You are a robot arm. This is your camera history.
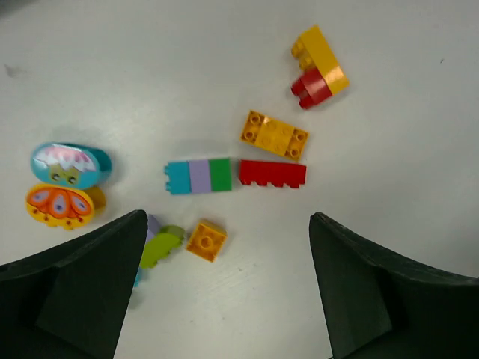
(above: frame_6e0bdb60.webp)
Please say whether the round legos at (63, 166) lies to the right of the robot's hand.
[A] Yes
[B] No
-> [B]
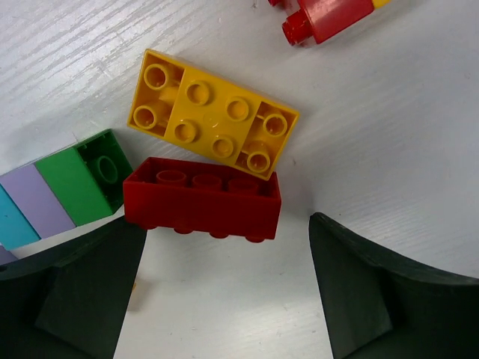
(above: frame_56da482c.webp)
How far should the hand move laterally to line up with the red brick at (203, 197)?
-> 0.7 centimetres to the left
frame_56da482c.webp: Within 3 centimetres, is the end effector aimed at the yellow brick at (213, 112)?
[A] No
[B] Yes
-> [A]
